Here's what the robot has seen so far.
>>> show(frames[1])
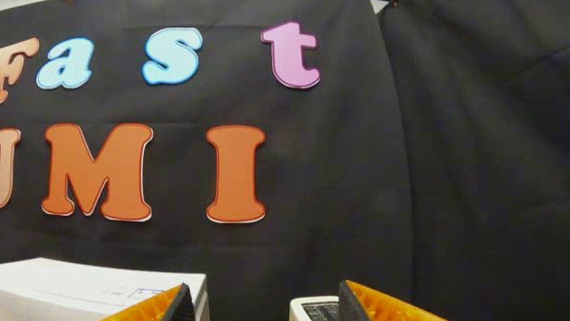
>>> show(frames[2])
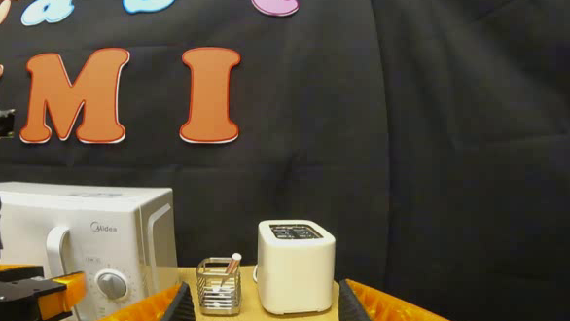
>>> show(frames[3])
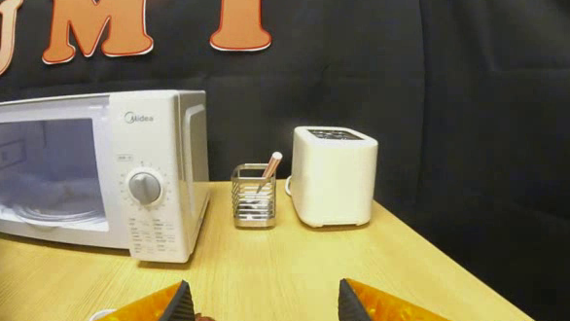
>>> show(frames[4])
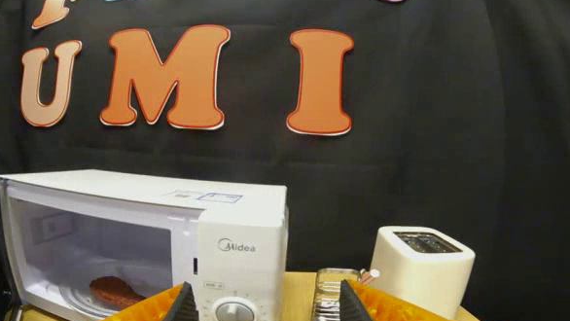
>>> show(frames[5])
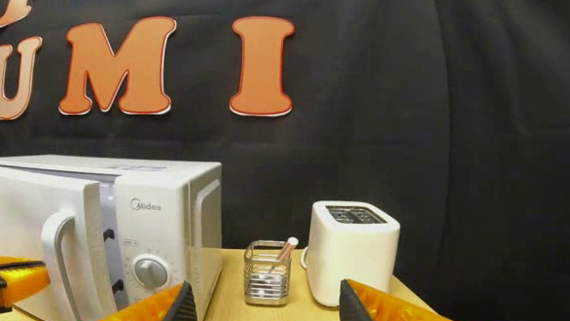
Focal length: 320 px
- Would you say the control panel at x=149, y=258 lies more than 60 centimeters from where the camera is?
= No
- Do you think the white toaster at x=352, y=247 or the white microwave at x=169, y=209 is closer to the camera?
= white microwave
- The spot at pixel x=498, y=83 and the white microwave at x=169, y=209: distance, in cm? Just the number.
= 78.8
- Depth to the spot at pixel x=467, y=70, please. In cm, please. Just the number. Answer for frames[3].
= 67.1
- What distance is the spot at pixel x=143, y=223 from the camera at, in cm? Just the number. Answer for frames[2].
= 36.3
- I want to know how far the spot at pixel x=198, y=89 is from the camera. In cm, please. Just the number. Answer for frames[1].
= 85.5
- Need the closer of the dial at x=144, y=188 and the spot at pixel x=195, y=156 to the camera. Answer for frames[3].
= dial at x=144, y=188
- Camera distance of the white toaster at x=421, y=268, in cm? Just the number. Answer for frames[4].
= 37.4
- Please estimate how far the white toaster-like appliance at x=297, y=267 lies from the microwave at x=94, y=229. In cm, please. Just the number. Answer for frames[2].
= 30.7
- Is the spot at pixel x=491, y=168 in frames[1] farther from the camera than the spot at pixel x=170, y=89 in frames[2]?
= No
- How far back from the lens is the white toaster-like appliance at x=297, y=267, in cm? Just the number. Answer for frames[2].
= 46.7
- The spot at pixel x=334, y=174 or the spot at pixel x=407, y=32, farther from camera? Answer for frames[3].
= spot at pixel x=407, y=32
